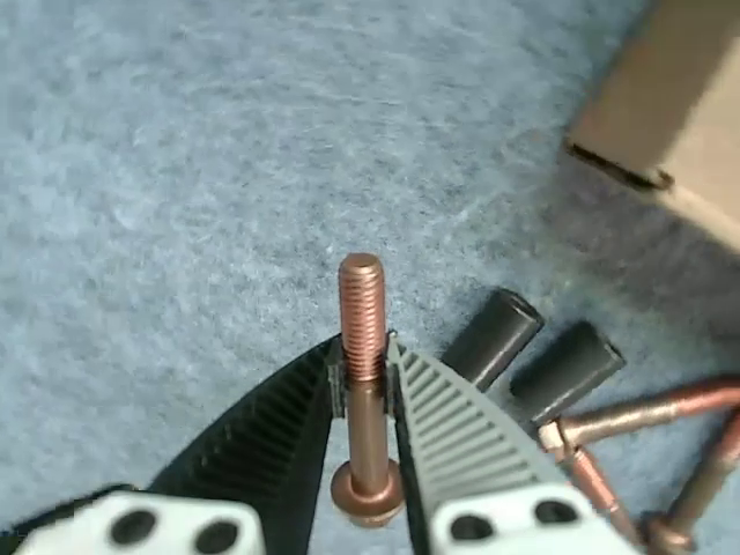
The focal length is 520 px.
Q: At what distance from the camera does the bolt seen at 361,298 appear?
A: about 112 millimeters
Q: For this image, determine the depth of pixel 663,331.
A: about 179 millimeters
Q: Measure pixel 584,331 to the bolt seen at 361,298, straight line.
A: about 96 millimeters
